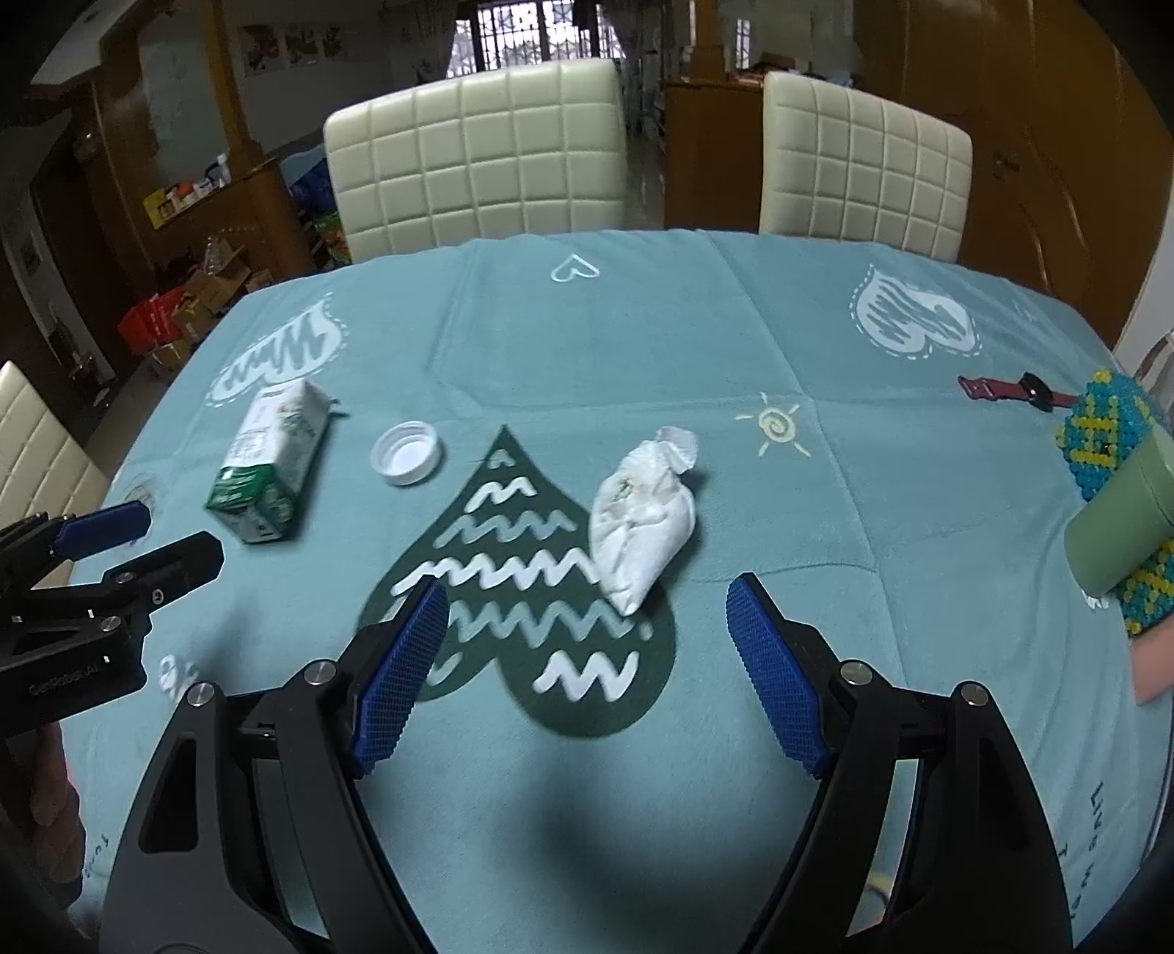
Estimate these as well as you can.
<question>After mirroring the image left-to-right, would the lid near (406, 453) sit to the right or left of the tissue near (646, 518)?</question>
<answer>Right</answer>
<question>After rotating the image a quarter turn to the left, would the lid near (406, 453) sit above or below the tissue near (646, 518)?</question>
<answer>Below</answer>
